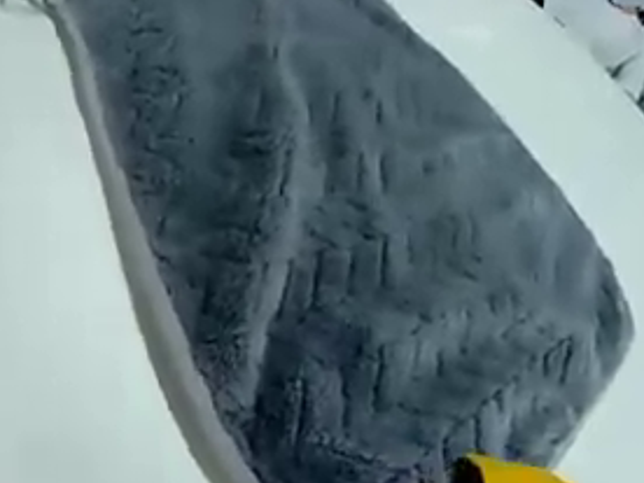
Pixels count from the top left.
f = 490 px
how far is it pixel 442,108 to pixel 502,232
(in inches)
4.3 in
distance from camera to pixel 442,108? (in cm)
34.7 cm
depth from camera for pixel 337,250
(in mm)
215 mm
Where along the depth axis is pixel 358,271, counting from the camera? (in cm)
21.3 cm
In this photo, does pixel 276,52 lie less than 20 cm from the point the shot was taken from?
nope
